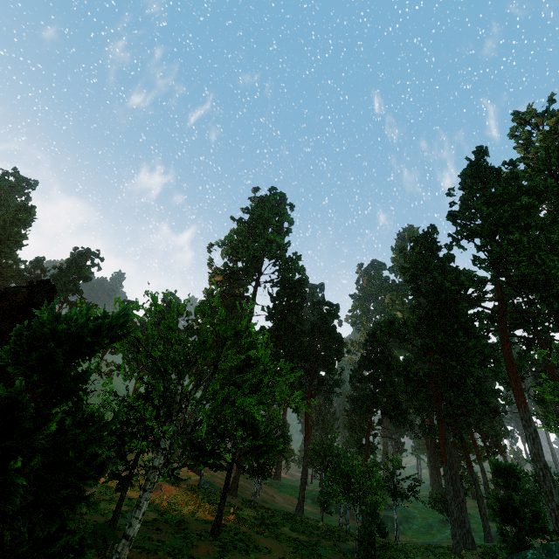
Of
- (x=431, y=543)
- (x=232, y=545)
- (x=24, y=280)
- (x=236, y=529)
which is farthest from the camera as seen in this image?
(x=24, y=280)

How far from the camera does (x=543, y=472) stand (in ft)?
70.9

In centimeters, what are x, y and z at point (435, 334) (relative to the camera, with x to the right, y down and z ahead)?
(1624, 569, 2911)

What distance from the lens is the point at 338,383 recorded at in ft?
134

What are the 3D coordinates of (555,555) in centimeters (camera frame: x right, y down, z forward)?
(981, 981, 995)

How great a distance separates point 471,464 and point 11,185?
305 feet

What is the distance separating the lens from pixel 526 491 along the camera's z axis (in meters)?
30.2

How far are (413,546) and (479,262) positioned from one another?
28.7 m

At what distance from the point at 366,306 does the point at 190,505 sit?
6256 cm

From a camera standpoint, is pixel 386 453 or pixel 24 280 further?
pixel 24 280

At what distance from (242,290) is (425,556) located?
41261 mm

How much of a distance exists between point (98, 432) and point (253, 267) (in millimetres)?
43269

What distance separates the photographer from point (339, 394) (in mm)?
42625

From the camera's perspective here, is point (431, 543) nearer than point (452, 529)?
No

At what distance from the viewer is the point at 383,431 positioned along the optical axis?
67.4 meters

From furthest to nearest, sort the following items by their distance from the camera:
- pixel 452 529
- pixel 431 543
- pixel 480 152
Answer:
pixel 480 152
pixel 431 543
pixel 452 529

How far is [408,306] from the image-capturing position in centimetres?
6594

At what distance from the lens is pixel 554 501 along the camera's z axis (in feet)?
67.5

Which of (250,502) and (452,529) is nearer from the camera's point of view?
(452,529)

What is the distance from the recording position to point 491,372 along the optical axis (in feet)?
97.1

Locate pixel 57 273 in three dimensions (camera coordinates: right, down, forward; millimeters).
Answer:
(-43991, -1124, 55312)

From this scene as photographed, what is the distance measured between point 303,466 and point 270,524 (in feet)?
49.1

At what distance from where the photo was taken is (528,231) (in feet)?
95.0
